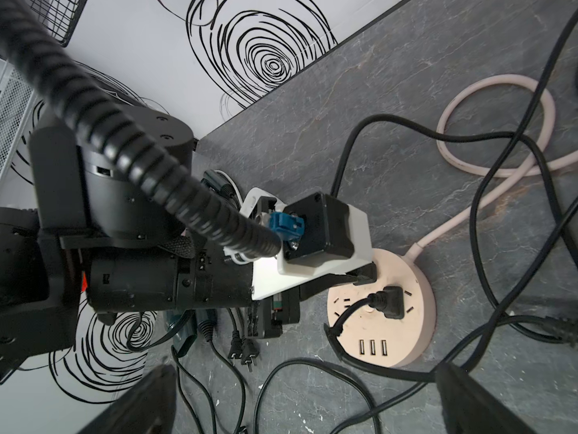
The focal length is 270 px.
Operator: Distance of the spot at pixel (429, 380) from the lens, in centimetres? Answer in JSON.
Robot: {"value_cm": 15.5}
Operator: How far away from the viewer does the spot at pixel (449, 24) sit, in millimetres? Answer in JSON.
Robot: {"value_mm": 314}
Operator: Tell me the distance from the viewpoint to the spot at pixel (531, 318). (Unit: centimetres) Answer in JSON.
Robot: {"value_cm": 17.6}
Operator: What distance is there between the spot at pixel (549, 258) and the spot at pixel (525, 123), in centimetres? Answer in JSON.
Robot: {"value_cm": 9.9}
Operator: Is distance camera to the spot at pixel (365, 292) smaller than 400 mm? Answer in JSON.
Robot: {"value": true}
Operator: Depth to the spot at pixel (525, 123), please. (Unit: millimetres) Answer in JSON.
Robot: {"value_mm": 194}
